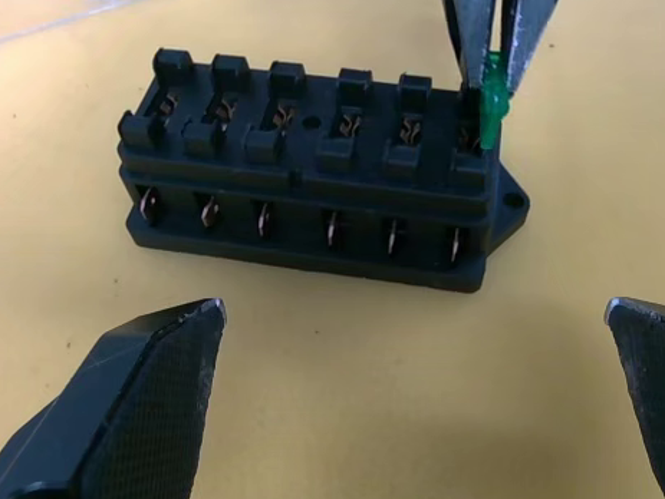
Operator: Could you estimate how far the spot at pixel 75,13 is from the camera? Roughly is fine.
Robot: Around 21 centimeters.
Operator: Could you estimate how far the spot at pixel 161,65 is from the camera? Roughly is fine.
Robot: Around 14 centimeters.
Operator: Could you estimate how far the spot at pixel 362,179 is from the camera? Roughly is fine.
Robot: Around 13 centimeters.
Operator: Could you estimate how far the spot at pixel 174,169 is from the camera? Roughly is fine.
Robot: Around 14 centimeters.
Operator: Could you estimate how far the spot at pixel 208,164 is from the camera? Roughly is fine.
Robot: Around 13 centimeters.
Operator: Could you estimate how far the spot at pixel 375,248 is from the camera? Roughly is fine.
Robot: Around 14 centimeters.
